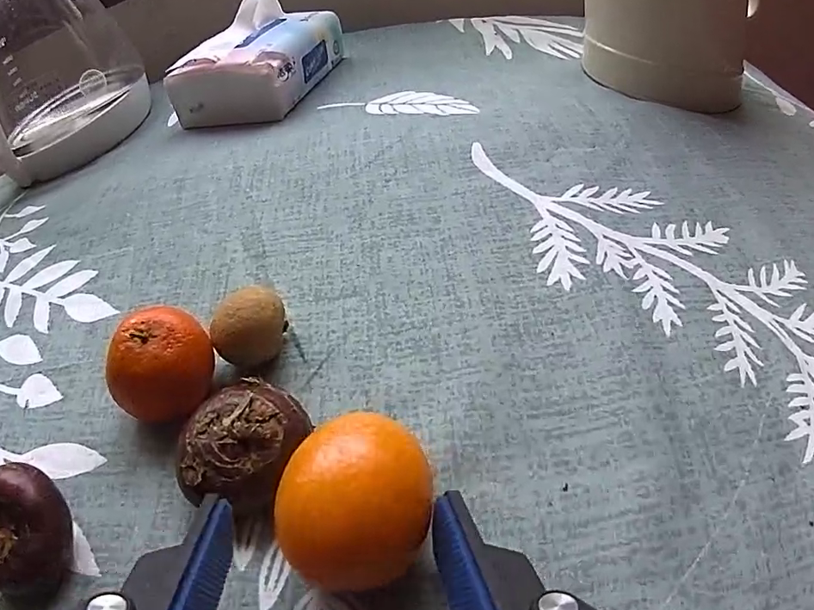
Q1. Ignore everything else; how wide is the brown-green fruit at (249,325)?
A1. The brown-green fruit at (249,325): about 2.7 cm.

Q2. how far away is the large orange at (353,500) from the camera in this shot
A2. The depth is 10.9 cm.

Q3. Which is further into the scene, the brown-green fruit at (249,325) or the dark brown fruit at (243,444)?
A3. the brown-green fruit

